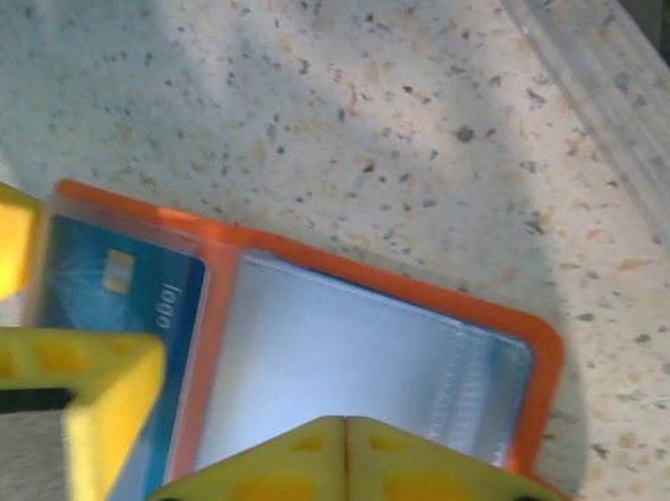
You point straight at the blue card at (106, 281) after moving 6.5 cm to the left and 0.2 cm up.
From the viewpoint of this photo, the blue card at (106, 281) is 14.2 cm away.
